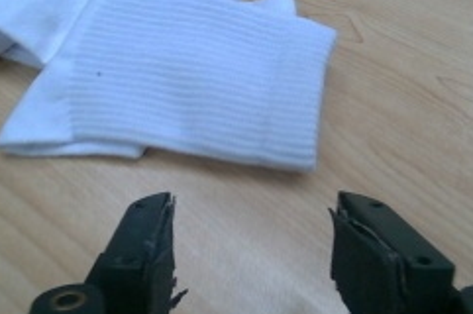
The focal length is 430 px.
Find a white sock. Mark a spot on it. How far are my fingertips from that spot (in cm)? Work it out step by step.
Where the fingertips would meet: at (250, 226), depth ≈ 11.2 cm
White sock: at (185, 73), depth ≈ 17.3 cm
Forward = object depth − fingertip depth = 17.3 − 11.2 = 6.1 cm
Right of the fingertips ≈ -2.2 cm
Down from the fingertips ≈ -5.9 cm
Distance = √(forward² + right² + down²) = √(6.1² + (-2.2)² + (-5.9)²) = 8.8 cm
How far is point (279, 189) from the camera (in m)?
0.167
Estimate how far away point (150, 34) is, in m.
0.181
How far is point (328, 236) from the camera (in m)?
0.156
